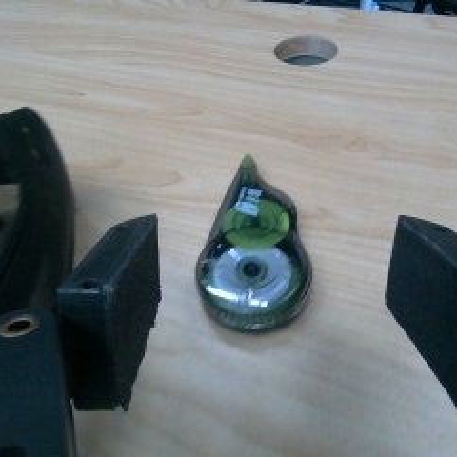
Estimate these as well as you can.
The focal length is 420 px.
Give your best guess for how wide the correction tape is. Roughly is fine.

Around 5 cm across.

Looking at this photo, what's the depth of the correction tape? Roughly is fine.

About 17 cm.

